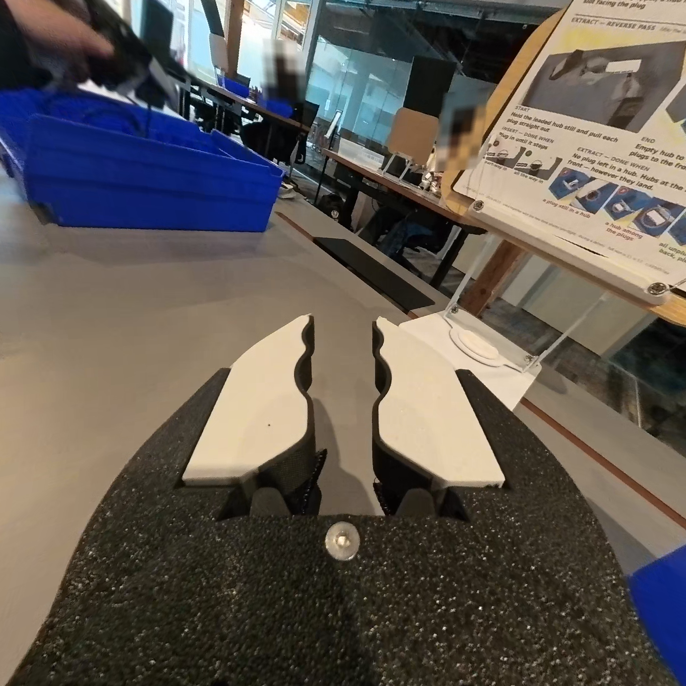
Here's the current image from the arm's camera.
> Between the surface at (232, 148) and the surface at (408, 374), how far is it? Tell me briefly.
It's about 22.9 inches.
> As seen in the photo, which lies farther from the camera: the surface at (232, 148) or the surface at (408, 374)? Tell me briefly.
It would be the surface at (232, 148).
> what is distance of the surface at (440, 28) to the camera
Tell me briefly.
139.0 inches or so.
